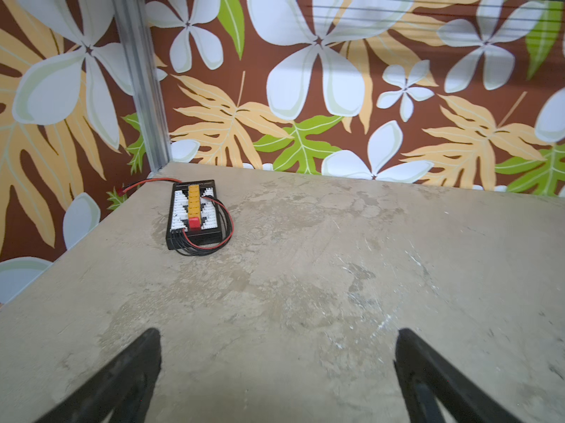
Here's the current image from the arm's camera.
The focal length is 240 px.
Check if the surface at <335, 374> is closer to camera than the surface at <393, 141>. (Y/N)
Y.

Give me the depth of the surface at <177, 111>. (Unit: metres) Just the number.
0.493

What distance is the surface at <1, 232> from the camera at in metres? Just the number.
0.256

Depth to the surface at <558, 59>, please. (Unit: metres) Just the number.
0.398

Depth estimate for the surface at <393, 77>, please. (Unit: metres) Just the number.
0.430

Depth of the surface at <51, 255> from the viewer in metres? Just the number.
0.315

